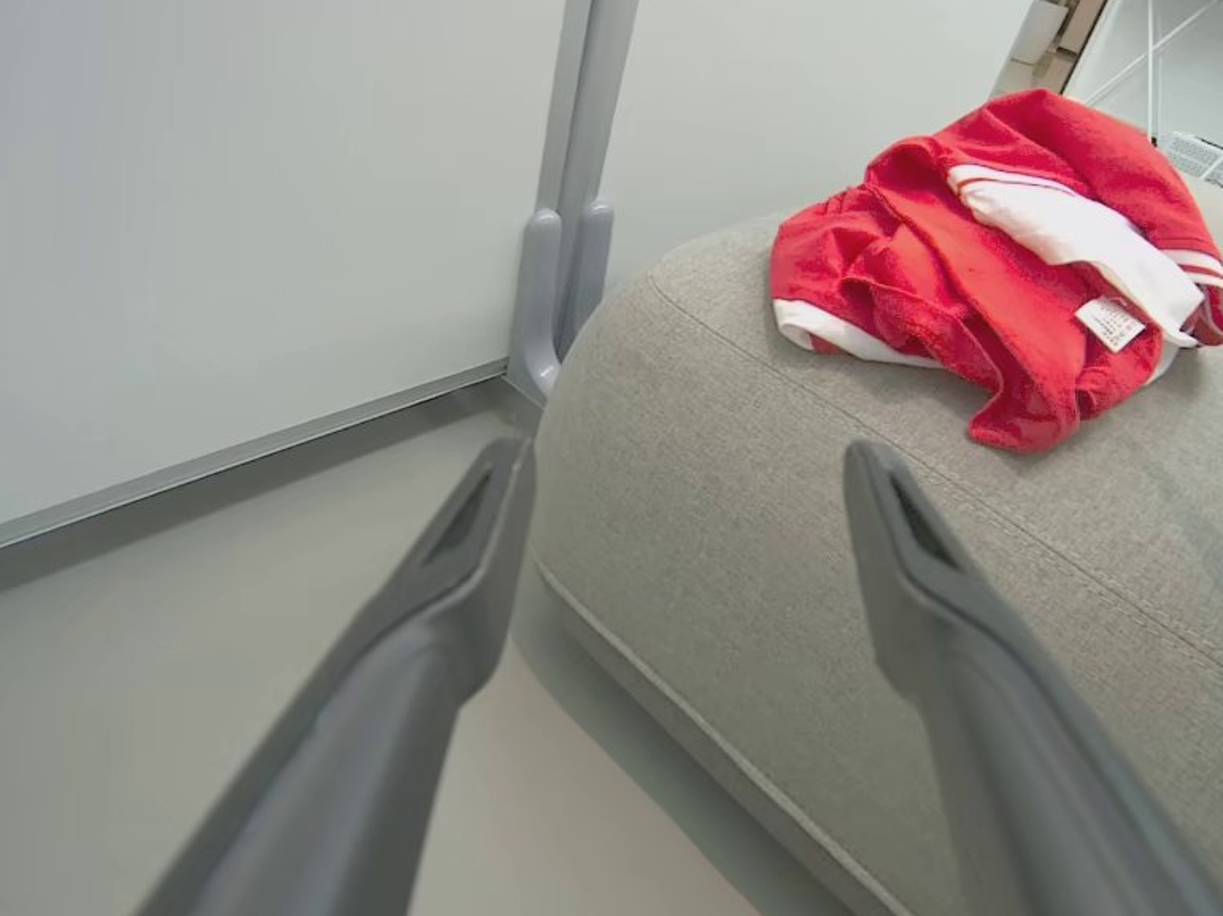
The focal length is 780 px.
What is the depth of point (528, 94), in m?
0.630
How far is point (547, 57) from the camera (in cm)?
62.7
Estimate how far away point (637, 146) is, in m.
0.761
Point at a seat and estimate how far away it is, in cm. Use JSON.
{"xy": [1155, 623], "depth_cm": 31.8}
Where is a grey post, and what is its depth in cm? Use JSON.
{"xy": [578, 194], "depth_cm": 73.5}
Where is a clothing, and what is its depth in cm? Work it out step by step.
Pixel: (917, 272)
Edge pixels: (854, 357), (1186, 186)
Span in pixels = √((1186 - 854)² + (357 - 186)²) = 373 px
Real span ≈ 18.6 cm
Distance = focal length × real span / span in pixels = 780 × 18.6 / 373 = 38.9 cm
